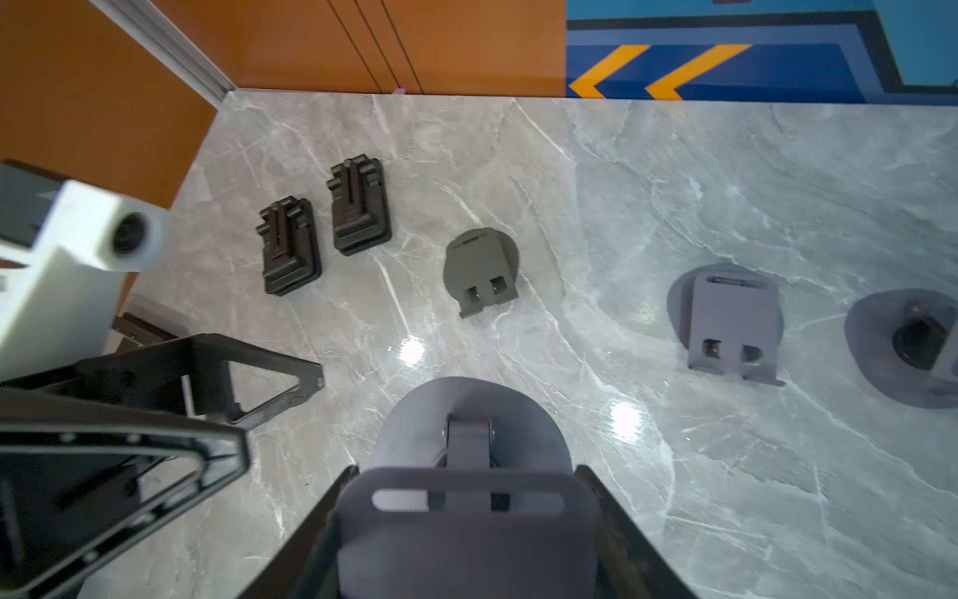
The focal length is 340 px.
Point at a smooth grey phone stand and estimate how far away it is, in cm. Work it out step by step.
Position in the image: (480, 269)
Opposite edges: (467, 231), (495, 304)
Apparent size = sqrt((495 - 467)^2 + (304 - 231)^2) = 78 px
Actual size ≈ 8.3 cm
Distance = focal length * actual size / apparent size = 340 * 8.3 / 78 = 36.2 cm
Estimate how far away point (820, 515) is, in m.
0.24
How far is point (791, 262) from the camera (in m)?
0.29
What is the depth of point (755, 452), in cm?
26.5
